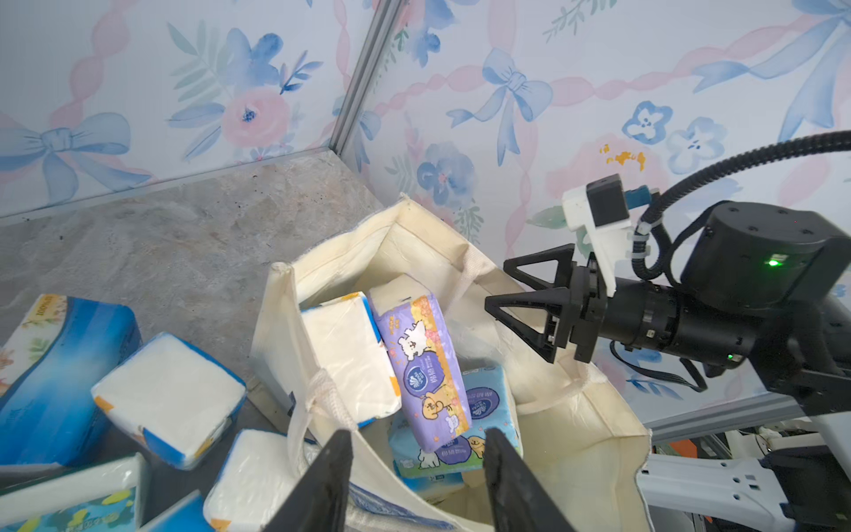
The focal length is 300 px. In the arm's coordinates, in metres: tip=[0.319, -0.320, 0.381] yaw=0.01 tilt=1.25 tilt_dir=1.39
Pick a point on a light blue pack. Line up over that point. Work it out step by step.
Light blue pack: pixel (75, 337)
Spot straight below the gripper: (254, 519)
Offset right in the picture ≈ -0.202 m
Offset up in the picture ≈ 0.110 m
Picture right, in the arm's axes = (cos(yaw), sin(yaw)) = (cos(0.01), sin(0.01)) = (1.000, 0.010)
Picture up, in the arm's axes = (-sin(yaw), cos(yaw)) = (-0.010, 1.000)
Move = offset right * picture right + offset up * picture up = -0.202 * (1.000, 0.010) + 0.110 * (-0.010, 1.000) = (-0.203, 0.108) m
New position = tip + move = (0.319, -0.320) + (-0.203, 0.108) = (0.116, -0.212) m
Distance to move = sqrt((-0.203)^2 + 0.108^2) = 0.230 m
Lined up before moving (within 0.02 m)? 0.230 >= 0.02, so no
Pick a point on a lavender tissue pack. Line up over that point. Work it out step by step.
Lavender tissue pack: pixel (406, 311)
Spot straight below the gripper: (254, 519)
Offset right in the picture ≈ 0.040 m
Offset up in the picture ≈ 0.113 m
Picture right, in the arm's axes = (cos(yaw), sin(yaw)) = (cos(0.01), sin(0.01)) = (1.000, 0.010)
Picture up, in the arm's axes = (-sin(yaw), cos(yaw)) = (-0.010, 1.000)
Move = offset right * picture right + offset up * picture up = 0.040 * (1.000, 0.010) + 0.113 * (-0.010, 1.000) = (0.039, 0.113) m
New position = tip + move = (0.319, -0.320) + (0.039, 0.113) = (0.358, -0.207) m
Distance to move = sqrt(0.039^2 + 0.113^2) = 0.120 m
Lined up before moving (within 0.02 m)? 0.120 >= 0.02, so no
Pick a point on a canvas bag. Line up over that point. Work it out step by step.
Canvas bag: pixel (586, 438)
Spot straight below the gripper: (254, 519)
Offset right in the picture ≈ 0.280 m
Offset up in the picture ≈ 0.060 m
Picture right, in the arm's axes = (cos(yaw), sin(yaw)) = (cos(0.01), sin(0.01)) = (1.000, 0.010)
Picture up, in the arm's axes = (-sin(yaw), cos(yaw)) = (-0.010, 1.000)
Move = offset right * picture right + offset up * picture up = 0.280 * (1.000, 0.010) + 0.060 * (-0.010, 1.000) = (0.279, 0.063) m
New position = tip + move = (0.319, -0.320) + (0.279, 0.063) = (0.598, -0.257) m
Distance to move = sqrt(0.279^2 + 0.063^2) = 0.286 m
Lined up before moving (within 0.02 m)? 0.286 >= 0.02, so no
